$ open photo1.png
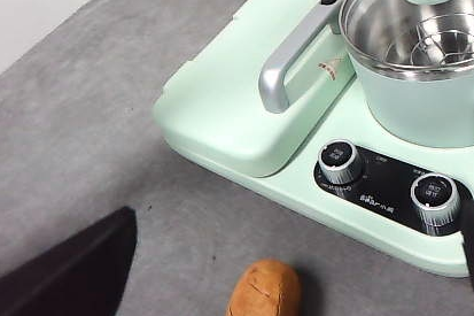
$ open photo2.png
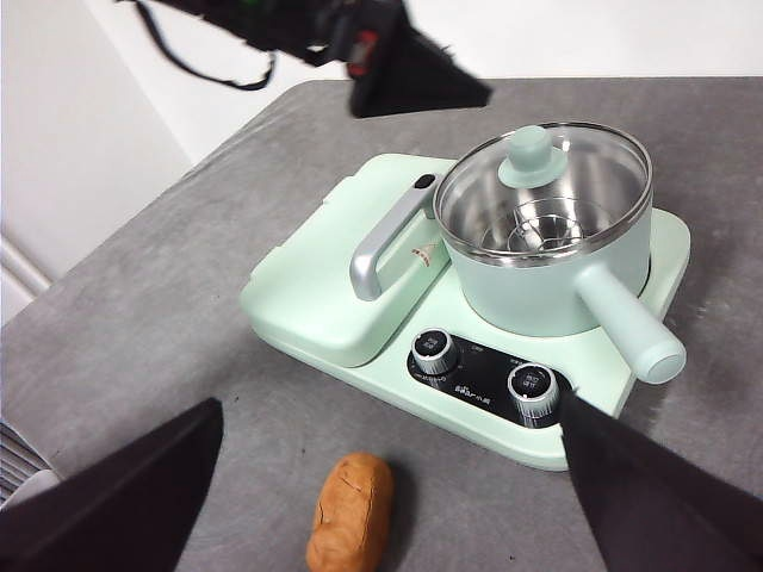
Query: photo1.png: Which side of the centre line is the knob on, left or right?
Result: right
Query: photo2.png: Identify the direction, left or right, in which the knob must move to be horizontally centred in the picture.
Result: left
